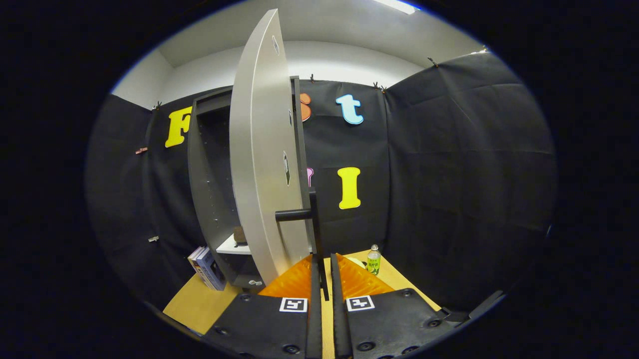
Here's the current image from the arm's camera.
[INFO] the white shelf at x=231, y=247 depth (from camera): 482 millimeters
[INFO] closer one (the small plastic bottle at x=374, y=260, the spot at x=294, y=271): the spot at x=294, y=271
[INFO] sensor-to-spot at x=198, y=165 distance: 434 millimeters
